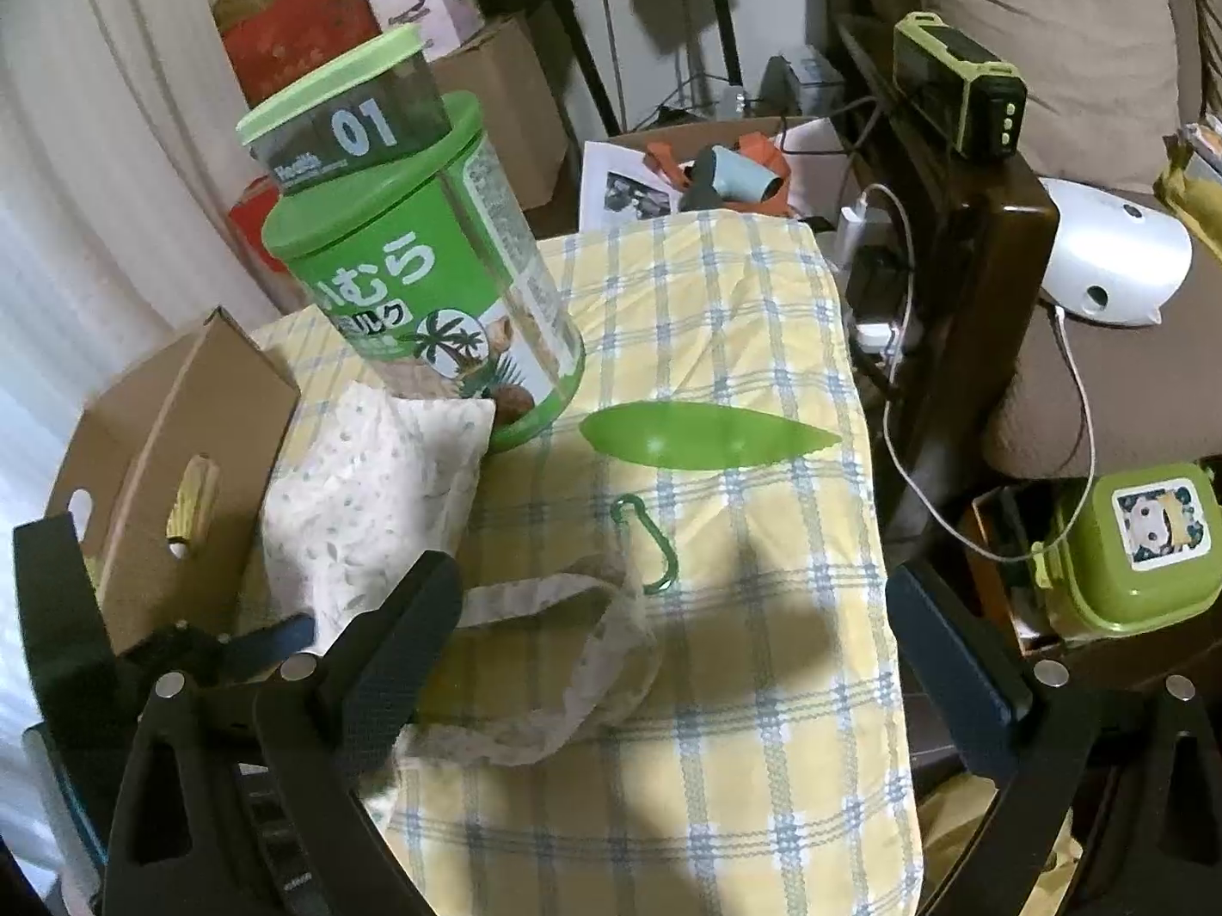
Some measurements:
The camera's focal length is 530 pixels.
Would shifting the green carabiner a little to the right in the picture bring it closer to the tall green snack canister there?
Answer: no
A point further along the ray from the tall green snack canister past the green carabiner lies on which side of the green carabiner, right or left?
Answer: right
